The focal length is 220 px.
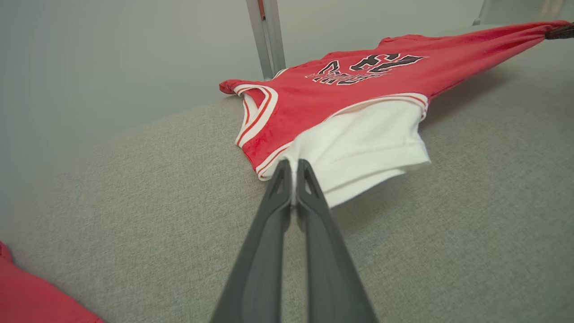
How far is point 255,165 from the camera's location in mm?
231

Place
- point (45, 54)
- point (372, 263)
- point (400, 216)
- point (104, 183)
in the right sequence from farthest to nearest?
point (45, 54) → point (104, 183) → point (400, 216) → point (372, 263)

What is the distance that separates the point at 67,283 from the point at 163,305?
3.92 inches

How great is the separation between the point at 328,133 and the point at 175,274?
0.527ft

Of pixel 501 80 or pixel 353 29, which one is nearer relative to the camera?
pixel 501 80

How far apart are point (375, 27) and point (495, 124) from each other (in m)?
0.661

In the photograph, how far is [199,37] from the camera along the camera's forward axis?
1.903 ft

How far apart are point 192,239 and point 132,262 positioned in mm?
53

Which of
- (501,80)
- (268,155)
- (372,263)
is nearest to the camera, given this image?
(372,263)

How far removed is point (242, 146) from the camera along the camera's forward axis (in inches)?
10.06

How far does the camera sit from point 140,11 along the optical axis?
499mm

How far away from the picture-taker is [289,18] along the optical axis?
0.632 m

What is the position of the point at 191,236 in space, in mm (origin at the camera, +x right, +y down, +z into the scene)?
(-83, 72, 191)

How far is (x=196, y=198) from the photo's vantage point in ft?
0.719

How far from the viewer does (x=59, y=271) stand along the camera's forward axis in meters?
0.185

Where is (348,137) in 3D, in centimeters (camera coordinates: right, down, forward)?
(4.1, -1.1, 14.6)

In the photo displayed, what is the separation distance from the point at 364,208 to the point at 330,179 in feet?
0.270

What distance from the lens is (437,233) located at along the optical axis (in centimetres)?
16.8

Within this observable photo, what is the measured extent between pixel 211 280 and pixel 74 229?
17.2 centimetres

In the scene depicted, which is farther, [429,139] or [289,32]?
[289,32]

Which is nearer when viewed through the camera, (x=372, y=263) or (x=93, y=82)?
(x=372, y=263)

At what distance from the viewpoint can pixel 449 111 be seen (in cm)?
26.1

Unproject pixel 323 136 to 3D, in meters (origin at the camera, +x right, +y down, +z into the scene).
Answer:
(0.025, -0.012, 0.146)
